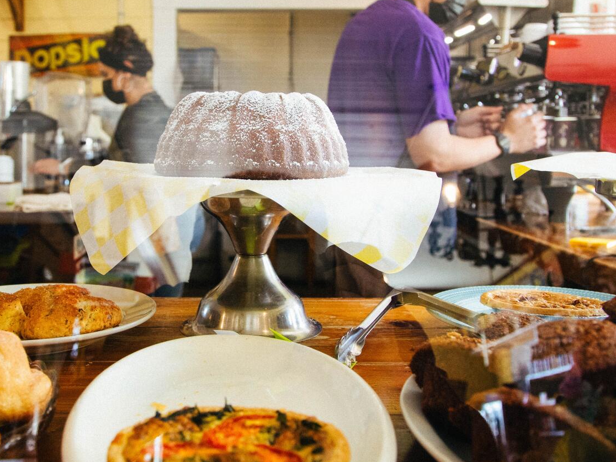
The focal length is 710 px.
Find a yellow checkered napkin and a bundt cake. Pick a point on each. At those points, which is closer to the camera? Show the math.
Yellow checkered napkin: pixel (320, 205), depth ~ 72.0 cm
Bundt cake: pixel (251, 137), depth ~ 80.1 cm
Depths: 72.0 < 80.1
Closer: yellow checkered napkin
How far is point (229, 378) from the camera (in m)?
0.631
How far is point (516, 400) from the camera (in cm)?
49.2
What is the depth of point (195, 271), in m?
0.987
